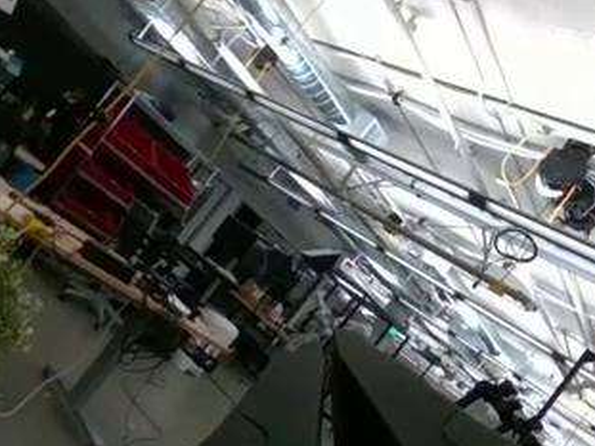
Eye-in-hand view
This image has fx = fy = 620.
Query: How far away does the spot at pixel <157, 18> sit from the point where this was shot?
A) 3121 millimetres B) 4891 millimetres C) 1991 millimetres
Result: B)
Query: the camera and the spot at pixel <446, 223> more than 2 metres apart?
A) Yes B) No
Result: A)
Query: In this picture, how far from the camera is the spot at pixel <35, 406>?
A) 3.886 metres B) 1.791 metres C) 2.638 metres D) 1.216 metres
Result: C)
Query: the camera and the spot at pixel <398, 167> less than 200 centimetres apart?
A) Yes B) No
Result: B)
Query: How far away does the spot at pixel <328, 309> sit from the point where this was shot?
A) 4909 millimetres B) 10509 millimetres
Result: A)
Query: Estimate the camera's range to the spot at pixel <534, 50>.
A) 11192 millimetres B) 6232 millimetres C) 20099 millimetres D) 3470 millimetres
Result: D)
